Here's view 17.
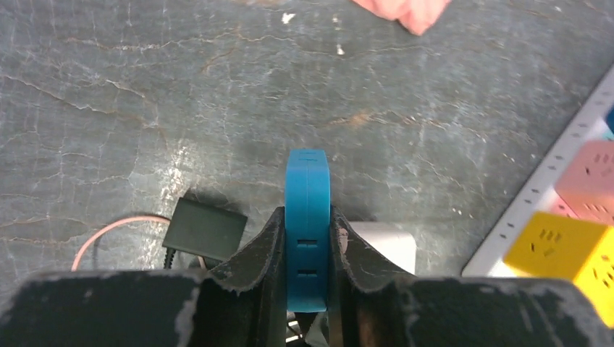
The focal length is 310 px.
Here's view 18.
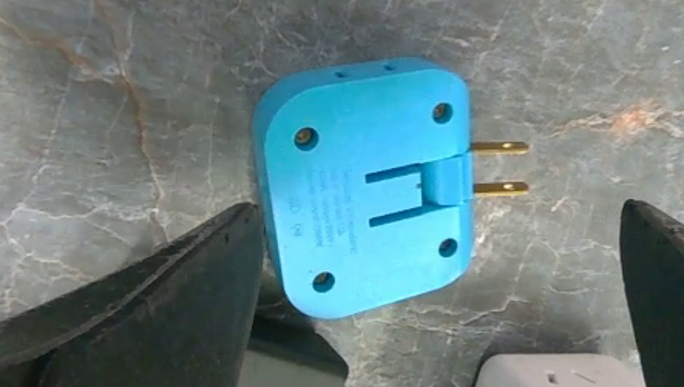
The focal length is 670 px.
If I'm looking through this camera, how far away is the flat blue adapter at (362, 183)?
170 mm
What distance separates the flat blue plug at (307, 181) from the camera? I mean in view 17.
113 mm
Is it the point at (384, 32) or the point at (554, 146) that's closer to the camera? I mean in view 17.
The point at (384, 32)
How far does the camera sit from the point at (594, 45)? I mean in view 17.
320 mm
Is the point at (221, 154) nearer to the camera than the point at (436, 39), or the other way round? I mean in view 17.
The point at (221, 154)
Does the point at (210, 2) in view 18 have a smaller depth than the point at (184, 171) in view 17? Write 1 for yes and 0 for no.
1
